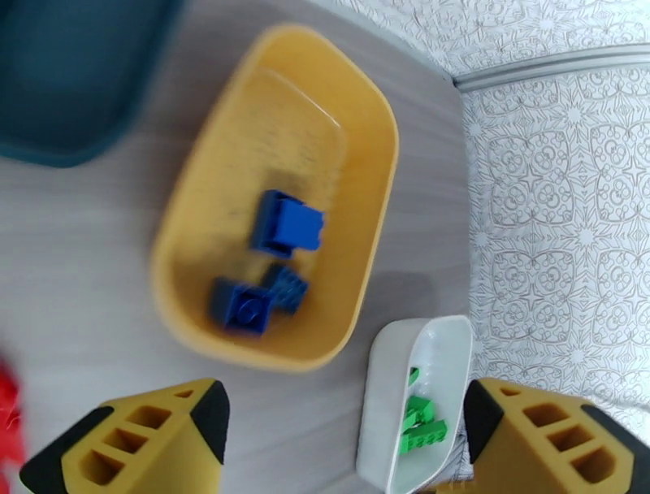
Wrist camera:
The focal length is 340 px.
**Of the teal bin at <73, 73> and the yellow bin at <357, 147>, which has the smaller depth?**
teal bin

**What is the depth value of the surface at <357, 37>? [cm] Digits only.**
37.8

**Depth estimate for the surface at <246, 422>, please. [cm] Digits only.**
26.8

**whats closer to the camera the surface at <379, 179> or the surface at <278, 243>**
surface at <278, 243>

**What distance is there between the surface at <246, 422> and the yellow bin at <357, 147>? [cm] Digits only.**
28.0

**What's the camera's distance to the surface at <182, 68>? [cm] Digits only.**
22.7

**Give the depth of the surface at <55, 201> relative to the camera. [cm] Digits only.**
16.5

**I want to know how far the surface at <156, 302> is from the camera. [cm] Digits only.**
22.0

